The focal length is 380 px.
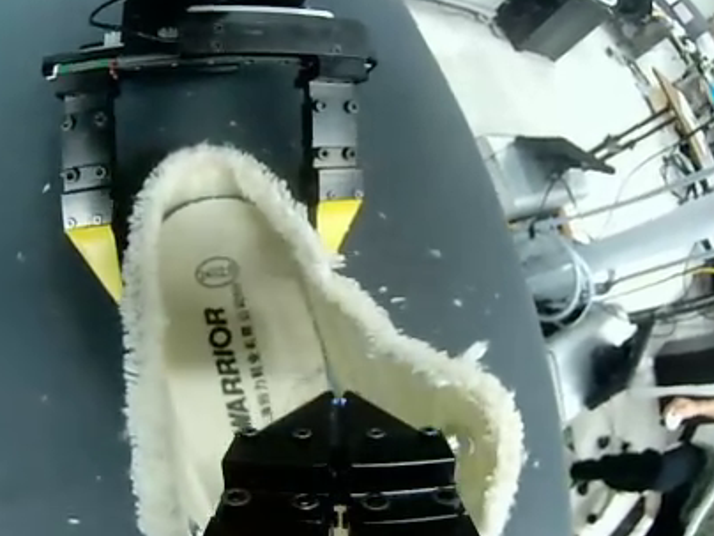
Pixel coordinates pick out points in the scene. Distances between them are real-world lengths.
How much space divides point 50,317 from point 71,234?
0.052 m

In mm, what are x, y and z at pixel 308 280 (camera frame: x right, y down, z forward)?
(-17, 4, 131)

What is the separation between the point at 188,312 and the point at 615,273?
3.258 ft

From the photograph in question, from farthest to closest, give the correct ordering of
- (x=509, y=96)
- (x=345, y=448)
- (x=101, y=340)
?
1. (x=509, y=96)
2. (x=101, y=340)
3. (x=345, y=448)

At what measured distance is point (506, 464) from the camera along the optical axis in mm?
84

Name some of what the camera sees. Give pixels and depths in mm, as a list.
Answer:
- insole [241,361]: 135 mm

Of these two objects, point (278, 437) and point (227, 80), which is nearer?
point (278, 437)

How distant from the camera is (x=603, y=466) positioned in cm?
91.5

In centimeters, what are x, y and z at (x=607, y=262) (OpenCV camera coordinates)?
(62.9, -1.1, 78.8)

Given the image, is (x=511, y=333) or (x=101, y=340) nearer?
(x=101, y=340)

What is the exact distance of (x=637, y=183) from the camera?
174.0 centimetres

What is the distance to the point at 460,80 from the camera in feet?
4.692

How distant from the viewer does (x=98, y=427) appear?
123 millimetres

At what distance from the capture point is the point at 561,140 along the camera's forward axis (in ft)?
2.578

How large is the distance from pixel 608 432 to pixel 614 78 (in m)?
2.810

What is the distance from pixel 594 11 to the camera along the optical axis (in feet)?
4.404

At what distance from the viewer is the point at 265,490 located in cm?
6.9

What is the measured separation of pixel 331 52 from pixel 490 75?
1.776 m
